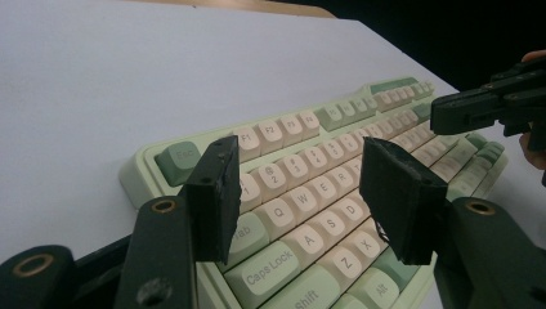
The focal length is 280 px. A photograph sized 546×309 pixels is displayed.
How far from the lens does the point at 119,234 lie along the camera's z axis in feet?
0.446

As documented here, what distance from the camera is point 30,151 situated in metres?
0.149

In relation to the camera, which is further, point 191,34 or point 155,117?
point 191,34

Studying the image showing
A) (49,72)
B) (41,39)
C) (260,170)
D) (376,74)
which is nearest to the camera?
(260,170)

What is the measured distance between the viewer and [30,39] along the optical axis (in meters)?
0.209

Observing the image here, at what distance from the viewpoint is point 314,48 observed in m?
0.401

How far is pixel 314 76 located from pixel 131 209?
258 millimetres

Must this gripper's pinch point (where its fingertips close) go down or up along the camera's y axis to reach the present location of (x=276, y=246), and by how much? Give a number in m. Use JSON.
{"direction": "down", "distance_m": 0.040}

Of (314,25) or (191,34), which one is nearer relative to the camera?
(191,34)

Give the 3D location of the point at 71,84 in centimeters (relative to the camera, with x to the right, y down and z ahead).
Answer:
(-14.0, -4.9, 19.2)

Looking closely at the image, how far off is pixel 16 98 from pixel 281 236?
0.179m

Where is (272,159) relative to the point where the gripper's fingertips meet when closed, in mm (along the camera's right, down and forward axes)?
(-10, 1, 55)

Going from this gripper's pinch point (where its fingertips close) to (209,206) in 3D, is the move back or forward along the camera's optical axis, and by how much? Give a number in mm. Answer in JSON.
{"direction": "back", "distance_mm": 42}

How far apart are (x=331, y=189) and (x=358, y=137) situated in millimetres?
63

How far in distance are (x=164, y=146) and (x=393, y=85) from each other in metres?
0.273

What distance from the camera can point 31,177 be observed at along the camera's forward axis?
14.0 cm

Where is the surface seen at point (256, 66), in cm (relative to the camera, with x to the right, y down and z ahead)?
(-1.8, -9.6, 30.5)

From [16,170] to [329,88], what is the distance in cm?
28.4

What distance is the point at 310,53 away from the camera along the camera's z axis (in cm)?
38.3

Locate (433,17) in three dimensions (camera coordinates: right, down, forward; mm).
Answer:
(391, -335, 677)

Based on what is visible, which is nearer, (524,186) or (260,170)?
(260,170)

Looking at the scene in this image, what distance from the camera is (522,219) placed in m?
0.280

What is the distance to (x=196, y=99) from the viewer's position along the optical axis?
229 mm

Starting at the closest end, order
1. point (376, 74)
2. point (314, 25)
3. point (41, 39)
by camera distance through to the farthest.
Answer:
point (41, 39)
point (376, 74)
point (314, 25)

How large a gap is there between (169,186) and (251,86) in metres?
0.164

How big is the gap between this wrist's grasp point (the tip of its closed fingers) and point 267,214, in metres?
0.038

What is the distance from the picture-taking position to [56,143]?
15.7cm
